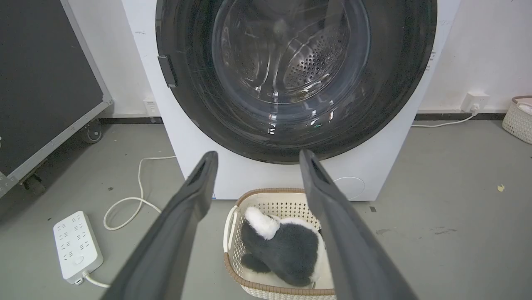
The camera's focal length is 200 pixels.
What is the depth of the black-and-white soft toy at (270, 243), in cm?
48.1
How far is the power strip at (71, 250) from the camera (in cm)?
55.0
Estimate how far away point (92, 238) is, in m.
0.601
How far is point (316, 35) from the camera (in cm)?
40.7
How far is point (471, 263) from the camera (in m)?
0.513
